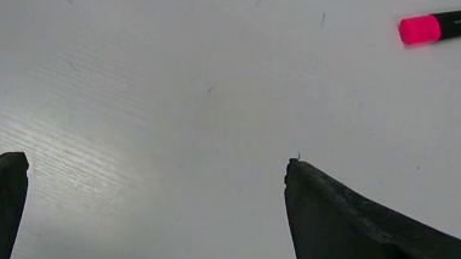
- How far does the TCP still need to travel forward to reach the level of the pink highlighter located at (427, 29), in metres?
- 0.264 m ahead.
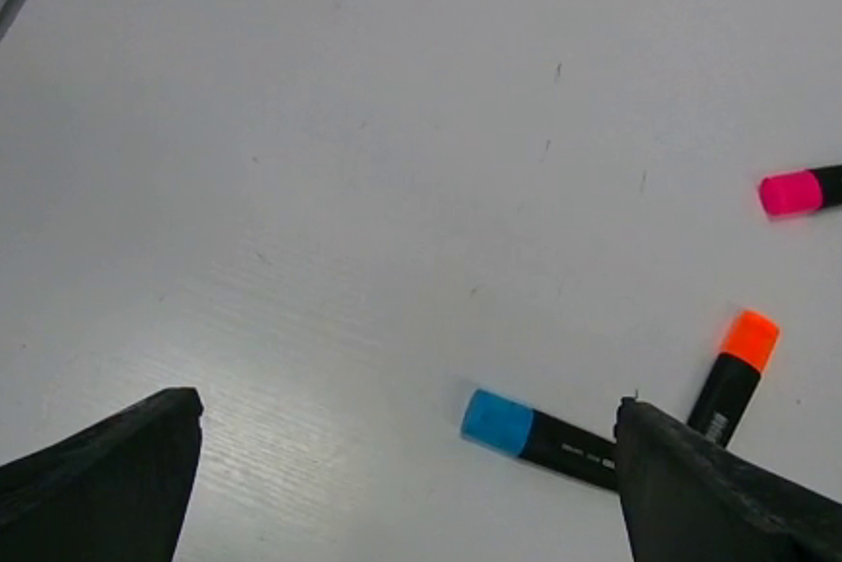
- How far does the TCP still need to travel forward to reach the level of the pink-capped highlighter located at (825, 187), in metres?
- 0.288 m ahead.
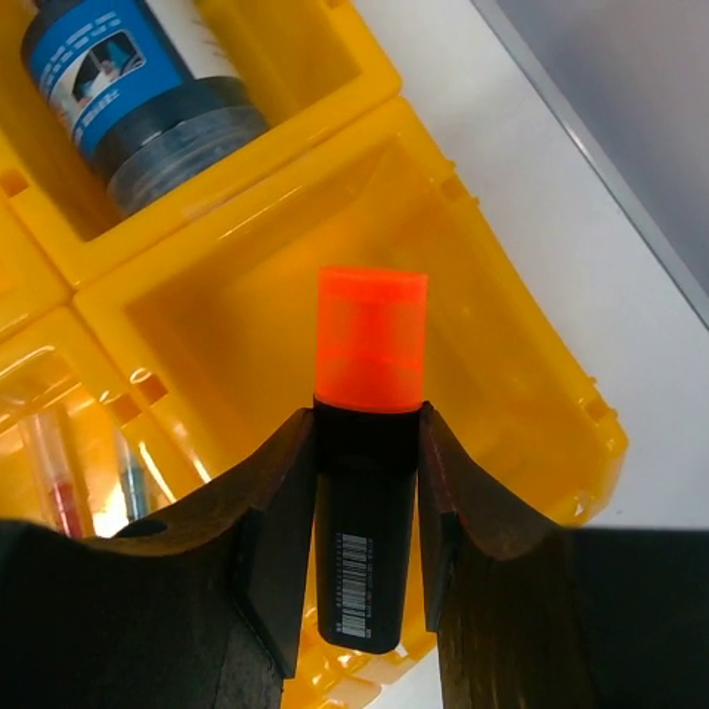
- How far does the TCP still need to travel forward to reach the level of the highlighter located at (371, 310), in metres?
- 0.007 m ahead.
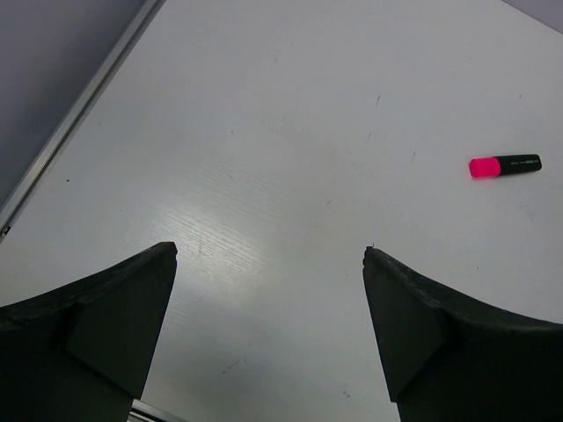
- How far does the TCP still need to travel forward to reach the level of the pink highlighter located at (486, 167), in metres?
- 0.246 m ahead.
